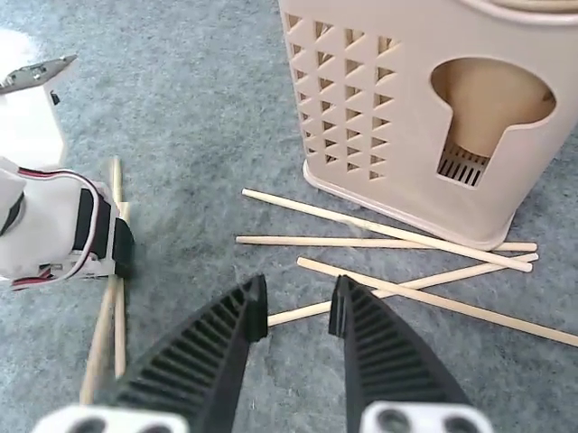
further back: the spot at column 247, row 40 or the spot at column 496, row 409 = the spot at column 247, row 40
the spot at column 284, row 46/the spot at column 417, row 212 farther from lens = the spot at column 284, row 46
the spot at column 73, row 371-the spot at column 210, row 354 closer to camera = the spot at column 210, row 354
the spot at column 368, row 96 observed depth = 198 mm
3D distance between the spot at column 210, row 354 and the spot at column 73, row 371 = 204 mm
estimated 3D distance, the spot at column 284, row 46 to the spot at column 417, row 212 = 213 mm
